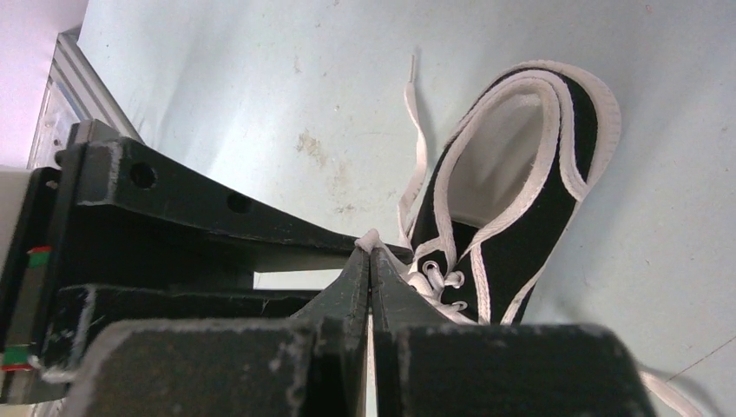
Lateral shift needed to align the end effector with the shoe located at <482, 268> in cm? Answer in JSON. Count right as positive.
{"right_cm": 5.5}
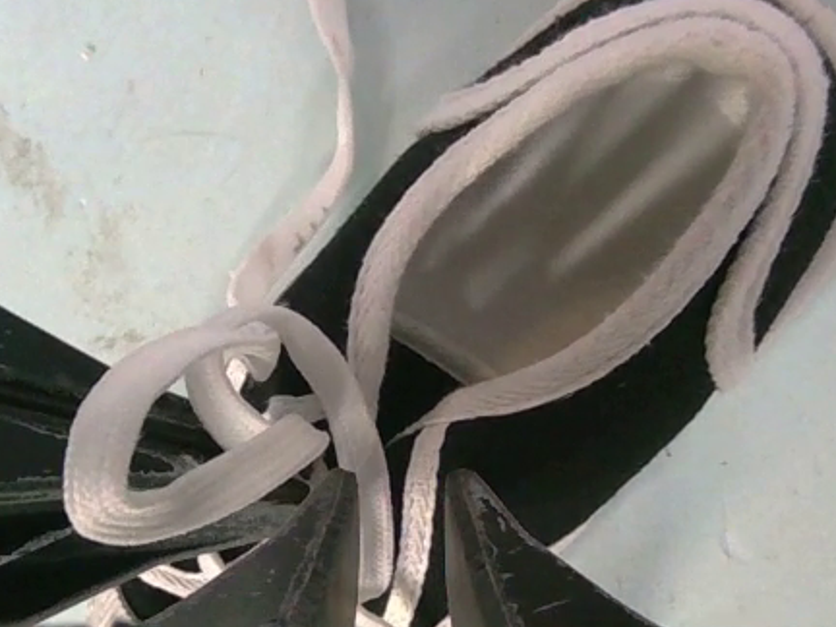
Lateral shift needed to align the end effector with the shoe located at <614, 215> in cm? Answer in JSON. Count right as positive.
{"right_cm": 3.5}
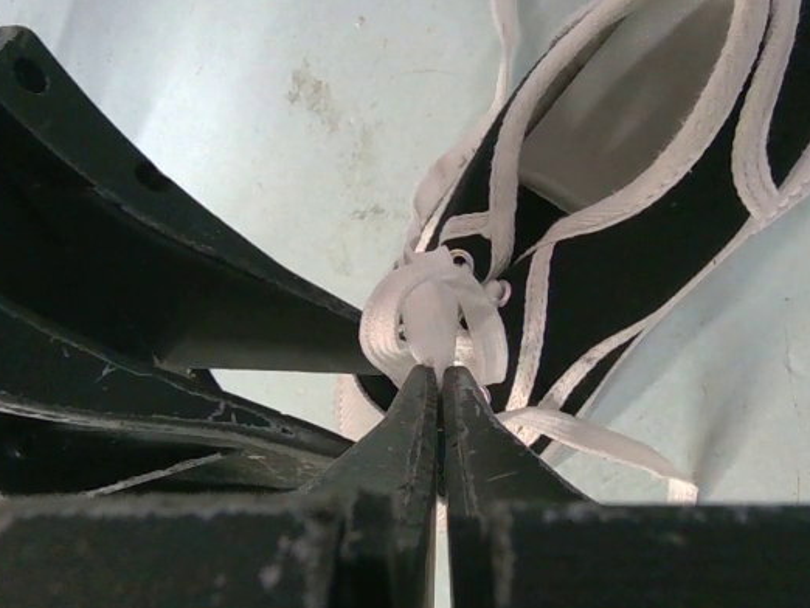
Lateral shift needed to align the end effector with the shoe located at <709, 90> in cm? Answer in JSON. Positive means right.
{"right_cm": 5.5}
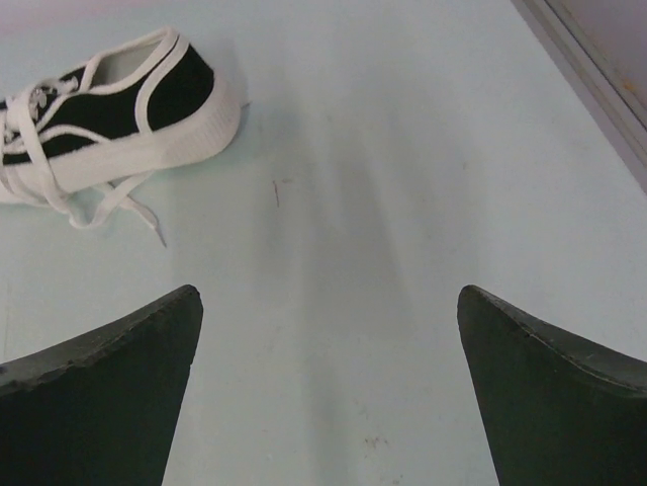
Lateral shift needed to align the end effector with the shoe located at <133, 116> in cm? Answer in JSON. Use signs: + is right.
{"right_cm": -13.8}
